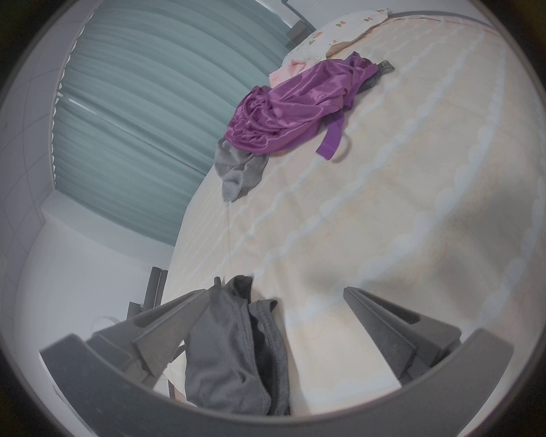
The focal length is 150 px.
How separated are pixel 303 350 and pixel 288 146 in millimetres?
290

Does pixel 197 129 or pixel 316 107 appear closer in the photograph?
pixel 316 107

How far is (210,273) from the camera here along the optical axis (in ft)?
1.035

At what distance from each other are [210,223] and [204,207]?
0.798 ft

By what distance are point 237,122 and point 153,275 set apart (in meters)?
2.626

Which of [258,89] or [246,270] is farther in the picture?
[258,89]

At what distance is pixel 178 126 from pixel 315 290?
1706 millimetres

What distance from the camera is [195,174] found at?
1555 millimetres

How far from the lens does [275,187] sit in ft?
0.804

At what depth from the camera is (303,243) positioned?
0.520 ft

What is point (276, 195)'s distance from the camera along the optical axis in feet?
0.766

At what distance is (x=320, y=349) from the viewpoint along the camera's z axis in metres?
0.095

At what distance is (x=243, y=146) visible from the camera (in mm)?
280

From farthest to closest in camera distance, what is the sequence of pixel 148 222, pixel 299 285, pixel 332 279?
1. pixel 148 222
2. pixel 299 285
3. pixel 332 279

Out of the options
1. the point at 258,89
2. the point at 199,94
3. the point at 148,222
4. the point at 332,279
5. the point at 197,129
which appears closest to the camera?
the point at 332,279

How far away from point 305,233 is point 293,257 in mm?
29

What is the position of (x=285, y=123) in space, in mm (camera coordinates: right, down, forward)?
(22, -156, 216)

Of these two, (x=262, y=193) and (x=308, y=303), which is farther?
(x=262, y=193)

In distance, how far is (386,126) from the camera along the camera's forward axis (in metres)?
0.125

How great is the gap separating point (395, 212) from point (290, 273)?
0.118 m

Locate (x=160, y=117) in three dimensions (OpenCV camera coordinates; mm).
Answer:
(-1078, -979, 1027)

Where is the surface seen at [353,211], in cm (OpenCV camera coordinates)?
(7.6, -0.7, 12.8)

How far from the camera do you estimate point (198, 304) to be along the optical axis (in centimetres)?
7.4
